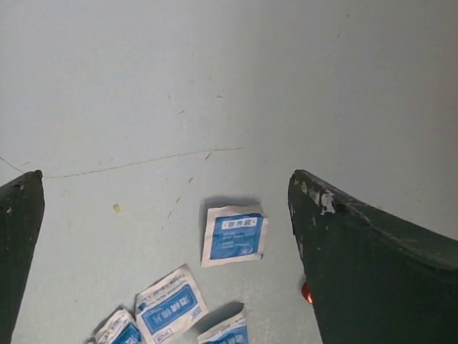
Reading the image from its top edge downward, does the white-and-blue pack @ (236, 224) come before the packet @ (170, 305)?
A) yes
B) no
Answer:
A) yes
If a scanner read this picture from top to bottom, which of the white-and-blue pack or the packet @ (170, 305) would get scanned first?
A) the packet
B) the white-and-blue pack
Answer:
B) the white-and-blue pack
